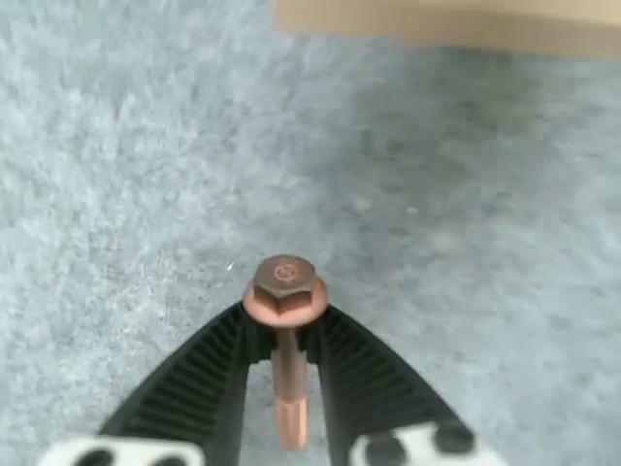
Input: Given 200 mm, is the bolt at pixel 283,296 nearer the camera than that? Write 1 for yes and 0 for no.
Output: 1
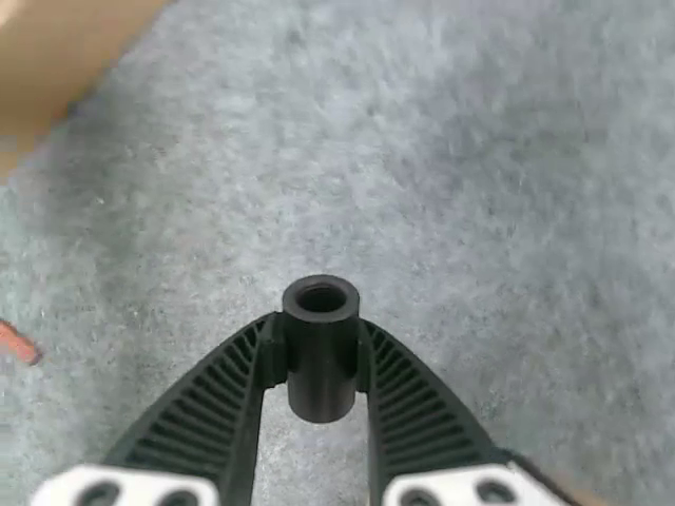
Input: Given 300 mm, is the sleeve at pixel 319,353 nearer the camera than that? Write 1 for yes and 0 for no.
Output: 1
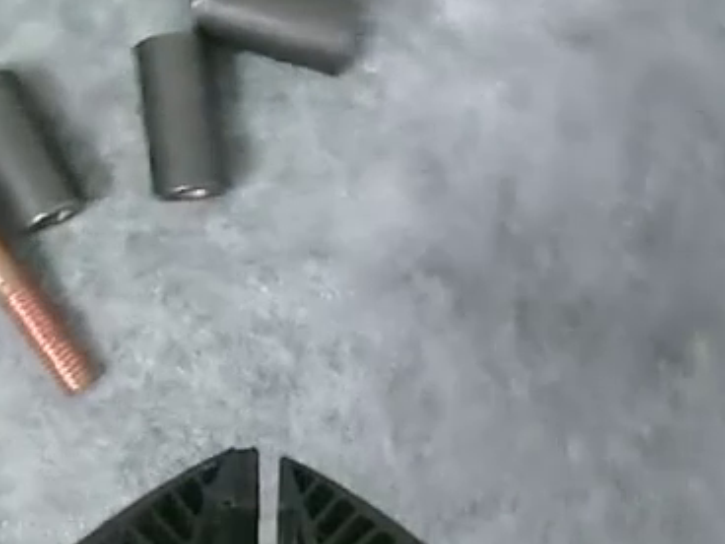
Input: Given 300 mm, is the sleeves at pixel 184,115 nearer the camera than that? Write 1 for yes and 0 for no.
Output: 1
